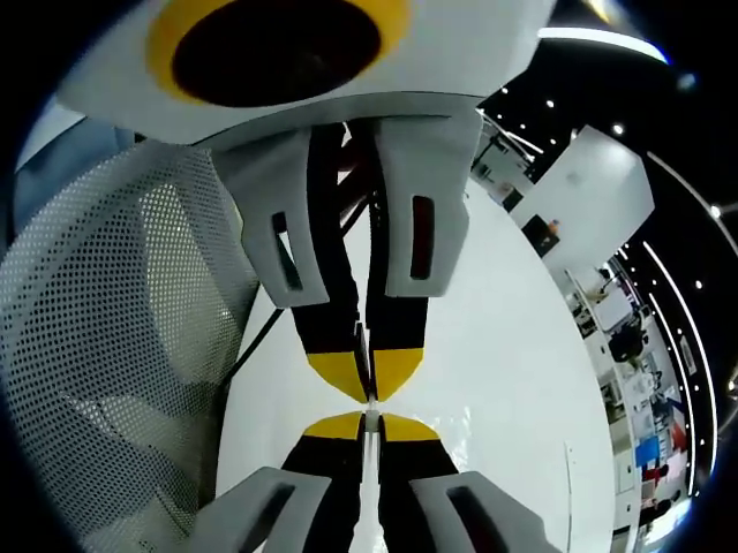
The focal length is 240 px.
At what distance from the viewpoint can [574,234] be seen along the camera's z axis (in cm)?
175.1

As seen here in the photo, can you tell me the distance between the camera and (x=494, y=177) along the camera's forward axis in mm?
4334

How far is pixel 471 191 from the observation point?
1125 millimetres

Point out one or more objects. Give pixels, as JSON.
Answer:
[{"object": "bag", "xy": [127, 334]}]

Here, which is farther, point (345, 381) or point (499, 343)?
point (499, 343)

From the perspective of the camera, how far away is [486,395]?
29.0 centimetres

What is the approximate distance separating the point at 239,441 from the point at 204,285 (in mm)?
129

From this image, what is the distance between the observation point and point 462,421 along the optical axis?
247 mm

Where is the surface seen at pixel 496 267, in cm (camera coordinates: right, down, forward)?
(34.4, -6.4, 59.9)

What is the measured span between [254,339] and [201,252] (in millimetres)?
88

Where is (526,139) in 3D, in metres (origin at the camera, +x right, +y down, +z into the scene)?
(2.941, -2.867, 3.206)

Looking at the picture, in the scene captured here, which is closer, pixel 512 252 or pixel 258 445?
pixel 258 445

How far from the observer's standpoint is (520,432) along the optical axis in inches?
10.88

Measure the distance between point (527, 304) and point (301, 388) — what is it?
62.7 centimetres

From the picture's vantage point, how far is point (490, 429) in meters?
0.26

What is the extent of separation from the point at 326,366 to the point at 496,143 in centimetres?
581.9

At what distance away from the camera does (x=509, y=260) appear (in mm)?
714

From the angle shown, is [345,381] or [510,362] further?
[510,362]
